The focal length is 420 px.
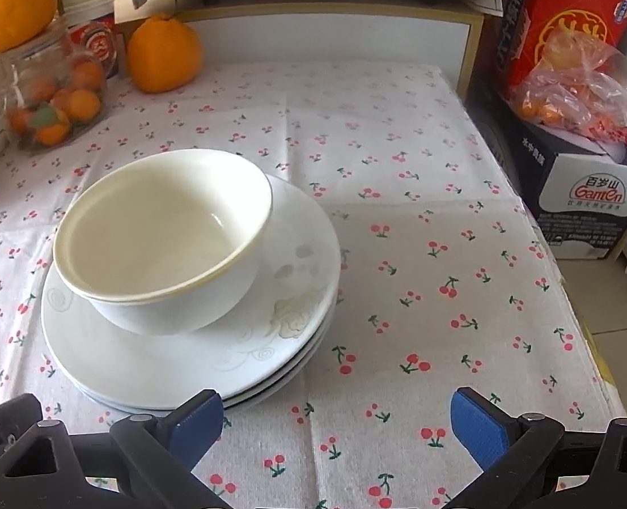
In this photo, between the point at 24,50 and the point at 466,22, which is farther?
the point at 466,22

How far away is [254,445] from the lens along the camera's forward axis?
20.0 cm

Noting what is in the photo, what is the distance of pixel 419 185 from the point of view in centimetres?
35.0

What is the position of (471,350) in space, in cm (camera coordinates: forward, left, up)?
(24.1, -9.6, -5.7)

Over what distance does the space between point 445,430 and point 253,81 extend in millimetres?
438

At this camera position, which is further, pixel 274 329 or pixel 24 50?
pixel 24 50

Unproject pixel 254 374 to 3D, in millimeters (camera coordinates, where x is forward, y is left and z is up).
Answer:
(181, 26, -53)

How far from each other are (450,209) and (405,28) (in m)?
0.342

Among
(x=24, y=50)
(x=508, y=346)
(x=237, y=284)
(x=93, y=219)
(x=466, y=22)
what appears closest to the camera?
(x=237, y=284)

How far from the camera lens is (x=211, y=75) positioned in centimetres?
49.9

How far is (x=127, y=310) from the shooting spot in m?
0.166

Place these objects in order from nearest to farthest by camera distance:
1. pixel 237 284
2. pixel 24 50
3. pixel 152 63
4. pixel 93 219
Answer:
pixel 237 284, pixel 93 219, pixel 24 50, pixel 152 63

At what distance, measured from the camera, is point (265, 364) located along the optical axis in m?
0.189

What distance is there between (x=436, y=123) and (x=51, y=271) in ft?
1.242

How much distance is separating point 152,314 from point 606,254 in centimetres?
85.0

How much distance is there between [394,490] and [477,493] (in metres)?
0.147

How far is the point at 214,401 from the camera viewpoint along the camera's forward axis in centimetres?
11.2

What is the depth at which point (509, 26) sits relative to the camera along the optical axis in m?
0.620

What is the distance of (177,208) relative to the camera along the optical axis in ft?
0.782

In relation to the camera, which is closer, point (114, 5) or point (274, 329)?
point (274, 329)

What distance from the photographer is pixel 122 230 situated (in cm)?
22.5

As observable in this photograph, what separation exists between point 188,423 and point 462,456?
0.524ft

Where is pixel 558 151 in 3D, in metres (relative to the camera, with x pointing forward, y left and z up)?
(0.550, -0.365, 0.164)
